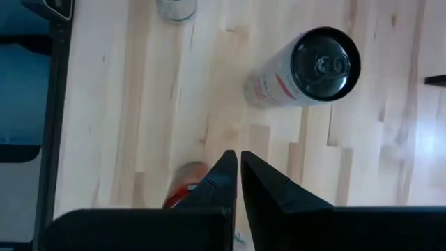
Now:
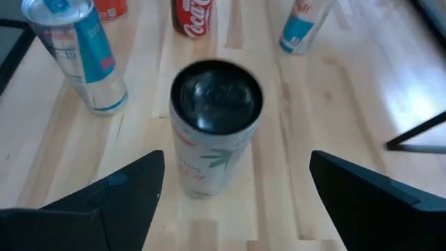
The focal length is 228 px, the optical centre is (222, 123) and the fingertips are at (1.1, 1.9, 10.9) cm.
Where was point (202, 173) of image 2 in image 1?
[276, 102]
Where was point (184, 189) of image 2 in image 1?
[248, 100]
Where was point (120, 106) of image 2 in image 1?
[191, 17]
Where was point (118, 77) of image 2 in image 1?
out of view
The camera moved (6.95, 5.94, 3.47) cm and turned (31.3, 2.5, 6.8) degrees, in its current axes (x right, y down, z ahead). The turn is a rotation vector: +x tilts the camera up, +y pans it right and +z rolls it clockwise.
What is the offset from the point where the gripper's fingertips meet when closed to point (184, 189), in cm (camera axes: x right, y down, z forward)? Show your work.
In image 1: (248, 100)
Lens distortion: small
Corrected for the turn = (248, 100) rotated by (-31.3, -2.5, -6.8) degrees = (245, 229)
Shift in x = 245 - 184 = 61 px
Pixels from centre = 245 - 222 = 23 px
Depth = (focal length * move right - pixels from centre * move ahead) / shift = (228 * 6.95 - 23 * 3.47) / 61 = (1584.6 - 79.81) / 61 = 1504.79 / 61 = 24.7 cm
Right of the camera = (x - centre x) * depth / focal length = (184 - 222) * 24.7 / 228 = -4.1 cm
Down from the camera = (y - centre y) * depth / focal length = (189 - 123) * 24.7 / 228 = 7.2 cm
Offset = (right, down, depth) - fingertips = (-4.1, 7.2, 24.7) - (1.1, 1.9, 10.9) = (-5.2, 5.3, 13.8) cm
Between the fingers? no
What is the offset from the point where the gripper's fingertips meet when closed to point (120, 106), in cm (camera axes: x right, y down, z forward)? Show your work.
In image 1: (191, 17)
Lens distortion: small
Corrected for the turn = (191, 17) rotated by (-31.3, -2.5, -6.8) degrees = (179, 153)
Shift in x = 179 - 120 = 59 px
Pixels from centre = 179 - 222 = -43 px
Depth = (focal length * move right - pixels from centre * move ahead) / shift = (228 * 6.95 - (-43) * 3.47) / 59 = (1584.6 - (-149.21)) / 59 = 1733.81 / 59 = 29.4 cm
Right of the camera = (x - centre x) * depth / focal length = (120 - 222) * 29.4 / 228 = -13.2 cm
Down from the camera = (y - centre y) * depth / focal length = (106 - 123) * 29.4 / 228 = -2.2 cm
Offset = (right, down, depth) - fingertips = (-13.2, -2.2, 29.4) - (1.1, 1.9, 10.9) = (-14.3, -4.1, 18.5) cm
Between the fingers? no
